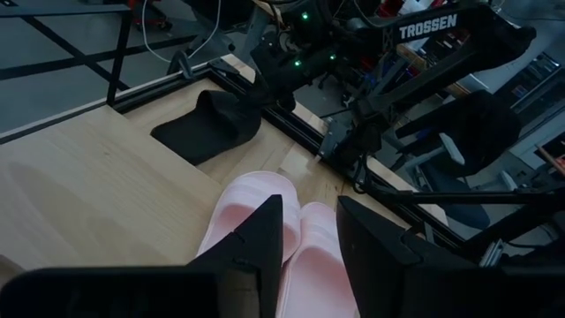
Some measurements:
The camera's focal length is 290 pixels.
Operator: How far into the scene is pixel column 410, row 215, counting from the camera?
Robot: 67.1 cm
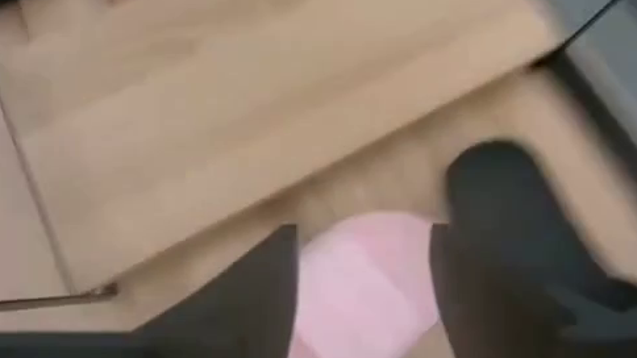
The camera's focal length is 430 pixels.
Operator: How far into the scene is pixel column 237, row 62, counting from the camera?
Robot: 31.5 cm
